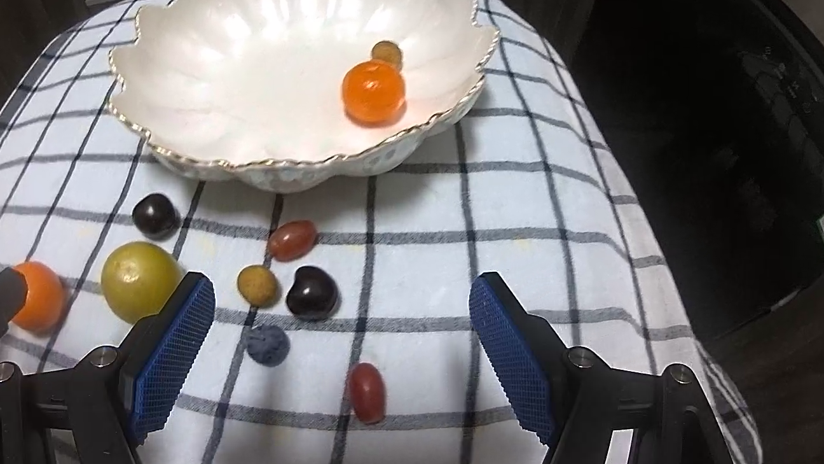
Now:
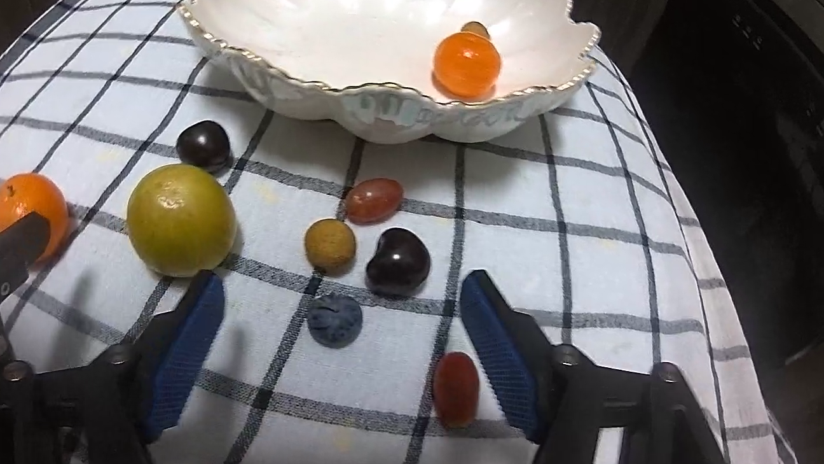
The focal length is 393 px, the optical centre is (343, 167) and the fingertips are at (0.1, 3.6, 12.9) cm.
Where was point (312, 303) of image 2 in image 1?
[248, 333]
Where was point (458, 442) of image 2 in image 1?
[376, 434]
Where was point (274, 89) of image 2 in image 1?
[194, 168]
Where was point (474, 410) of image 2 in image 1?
[383, 408]
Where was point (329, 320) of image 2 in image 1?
[259, 347]
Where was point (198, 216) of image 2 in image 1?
[150, 284]
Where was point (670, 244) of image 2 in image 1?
[594, 232]
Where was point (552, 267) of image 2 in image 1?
[460, 276]
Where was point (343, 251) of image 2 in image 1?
[264, 291]
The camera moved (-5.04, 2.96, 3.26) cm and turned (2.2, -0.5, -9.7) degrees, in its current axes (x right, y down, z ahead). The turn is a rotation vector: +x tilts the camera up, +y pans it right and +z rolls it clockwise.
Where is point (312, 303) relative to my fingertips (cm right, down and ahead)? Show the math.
Same point in image 1: (248, 333)
Lens distortion: too large to triangulate
Depth by eye: about 15.2 cm
Right of the camera: about -1.2 cm
Down from the camera: about 5.5 cm
Offset = (right, down, depth) - fingertips = (-1.2, 5.5, 15.2) - (0.1, 3.6, 12.9) = (-1.3, 1.9, 2.3) cm
If I closed now, would that point be between the fingertips? no
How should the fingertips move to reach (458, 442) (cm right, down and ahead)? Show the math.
Same point in image 1: (376, 434)
Lens distortion: too large to triangulate
Depth by eye: about 12.2 cm
Right of the camera: about 4.5 cm
Down from the camera: about 10.8 cm
Offset = (right, down, depth) - fingertips = (4.5, 10.8, 12.2) - (0.1, 3.6, 12.9) = (4.4, 7.2, -0.7) cm
If I closed now, would that point be between the fingertips? no
